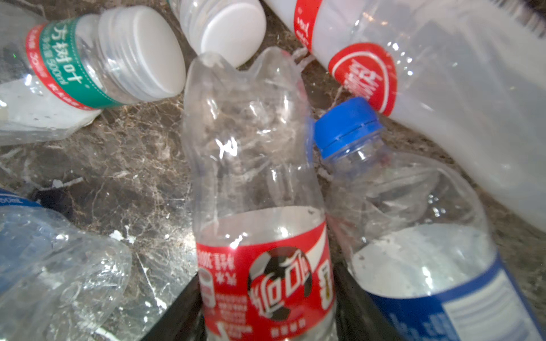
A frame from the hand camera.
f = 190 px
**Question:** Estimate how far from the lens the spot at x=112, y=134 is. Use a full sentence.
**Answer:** The estimated depth of the spot at x=112, y=134 from the camera is 14.1 centimeters.

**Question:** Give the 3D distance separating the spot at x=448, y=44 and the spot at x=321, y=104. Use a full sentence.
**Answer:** The distance from the spot at x=448, y=44 to the spot at x=321, y=104 is 6.1 centimeters.

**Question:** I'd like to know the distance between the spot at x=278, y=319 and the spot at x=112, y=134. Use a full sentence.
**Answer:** The estimated distance from the spot at x=112, y=134 to the spot at x=278, y=319 is 16.0 centimeters.

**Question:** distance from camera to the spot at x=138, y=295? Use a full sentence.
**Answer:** From where the picture was taken, the spot at x=138, y=295 is about 13.8 centimeters away.

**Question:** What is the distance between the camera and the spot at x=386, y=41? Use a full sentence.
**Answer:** The spot at x=386, y=41 appears at a camera distance of 7.5 centimeters.

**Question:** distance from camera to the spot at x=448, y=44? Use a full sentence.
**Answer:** The distance between the lens and the spot at x=448, y=44 is 6.9 centimeters.

